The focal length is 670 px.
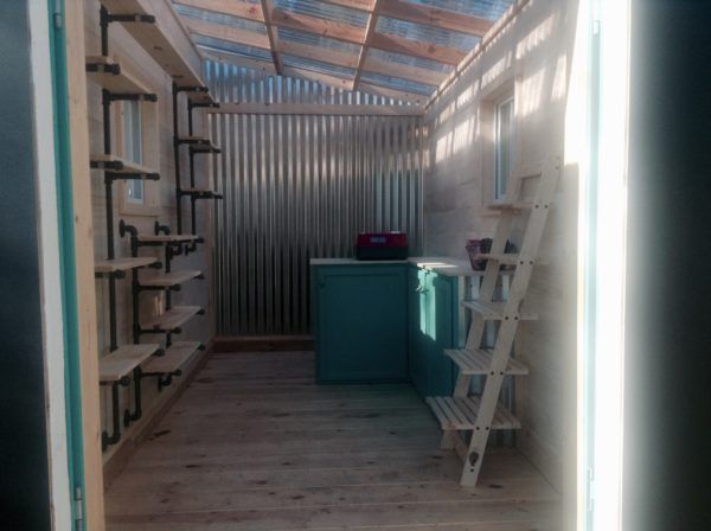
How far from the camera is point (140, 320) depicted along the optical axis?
364cm

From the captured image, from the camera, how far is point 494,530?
258 cm

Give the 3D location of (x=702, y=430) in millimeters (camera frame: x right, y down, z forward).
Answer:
(784, 374, 1511)

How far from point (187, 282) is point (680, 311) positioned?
4090 millimetres

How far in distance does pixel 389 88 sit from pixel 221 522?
4.18 meters

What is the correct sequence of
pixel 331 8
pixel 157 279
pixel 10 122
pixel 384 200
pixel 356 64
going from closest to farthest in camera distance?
1. pixel 10 122
2. pixel 157 279
3. pixel 331 8
4. pixel 356 64
5. pixel 384 200

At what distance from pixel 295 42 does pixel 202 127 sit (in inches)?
45.9

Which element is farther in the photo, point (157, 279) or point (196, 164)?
point (196, 164)

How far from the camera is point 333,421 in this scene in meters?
4.00

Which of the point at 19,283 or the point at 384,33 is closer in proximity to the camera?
the point at 19,283

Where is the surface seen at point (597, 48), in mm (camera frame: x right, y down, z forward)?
(589, -528, 1624)

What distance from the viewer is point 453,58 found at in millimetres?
4504

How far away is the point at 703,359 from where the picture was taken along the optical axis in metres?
1.51

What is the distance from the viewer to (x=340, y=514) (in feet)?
8.93

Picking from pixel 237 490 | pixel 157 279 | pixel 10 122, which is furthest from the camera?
pixel 157 279

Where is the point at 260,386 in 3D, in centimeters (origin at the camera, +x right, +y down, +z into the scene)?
(-70, 89, 488)

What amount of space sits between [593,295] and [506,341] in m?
1.36

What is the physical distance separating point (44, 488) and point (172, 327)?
6.87ft

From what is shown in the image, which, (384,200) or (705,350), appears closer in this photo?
(705,350)

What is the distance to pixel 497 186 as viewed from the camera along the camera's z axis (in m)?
4.00

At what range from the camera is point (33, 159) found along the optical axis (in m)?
1.46

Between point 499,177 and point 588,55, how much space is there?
92.3 inches

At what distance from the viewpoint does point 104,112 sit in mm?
2979
